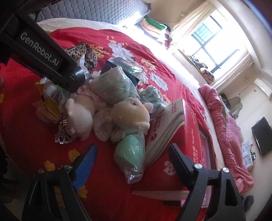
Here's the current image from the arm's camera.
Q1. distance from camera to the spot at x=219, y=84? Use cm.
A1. 214 centimeters

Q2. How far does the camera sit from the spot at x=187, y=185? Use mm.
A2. 60 millimeters

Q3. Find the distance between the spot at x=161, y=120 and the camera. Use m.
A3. 0.17 meters

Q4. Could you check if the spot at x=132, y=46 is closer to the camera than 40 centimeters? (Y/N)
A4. N

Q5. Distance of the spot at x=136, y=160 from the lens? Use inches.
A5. 4 inches

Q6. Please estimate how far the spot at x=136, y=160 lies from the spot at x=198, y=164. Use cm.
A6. 6 centimeters

